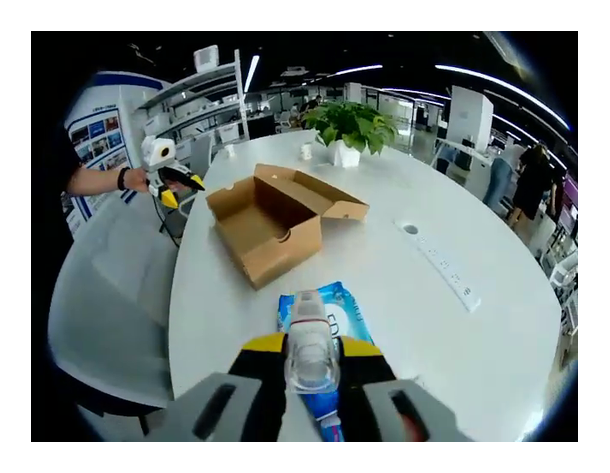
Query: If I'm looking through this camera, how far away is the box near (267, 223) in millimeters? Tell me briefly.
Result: I'd estimate 437 millimeters.
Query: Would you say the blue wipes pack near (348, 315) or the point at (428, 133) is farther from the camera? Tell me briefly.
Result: That's the point at (428, 133).
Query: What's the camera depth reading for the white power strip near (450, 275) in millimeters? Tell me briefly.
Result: 308 millimeters, roughly.
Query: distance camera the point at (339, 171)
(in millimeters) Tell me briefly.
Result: I'd estimate 662 millimeters.
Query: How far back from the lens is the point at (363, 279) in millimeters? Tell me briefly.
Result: The point at (363, 279) sits about 322 millimeters away.
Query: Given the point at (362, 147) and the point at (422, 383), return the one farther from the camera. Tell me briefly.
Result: That would be the point at (362, 147).
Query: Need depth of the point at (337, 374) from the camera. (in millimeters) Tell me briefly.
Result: Estimated at 75 millimeters.
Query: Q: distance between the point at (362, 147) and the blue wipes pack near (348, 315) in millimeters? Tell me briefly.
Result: About 607 millimeters.
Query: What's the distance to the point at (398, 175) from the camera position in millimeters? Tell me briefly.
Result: It's 654 millimeters away.
